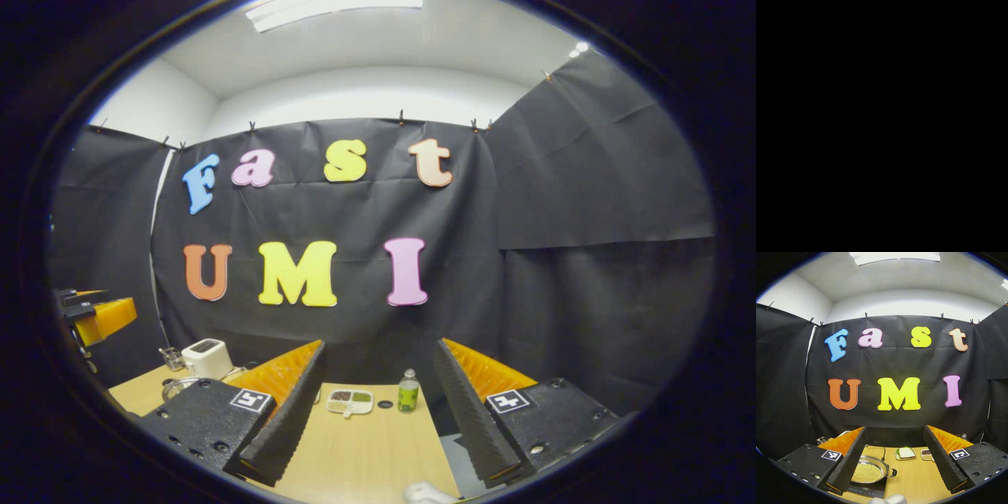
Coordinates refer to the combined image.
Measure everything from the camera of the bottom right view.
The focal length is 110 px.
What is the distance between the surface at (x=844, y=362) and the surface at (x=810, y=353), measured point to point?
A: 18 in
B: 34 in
A

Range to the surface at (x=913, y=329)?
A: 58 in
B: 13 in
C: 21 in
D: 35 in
D

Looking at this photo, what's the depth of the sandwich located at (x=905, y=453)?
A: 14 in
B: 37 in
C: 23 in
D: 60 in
C

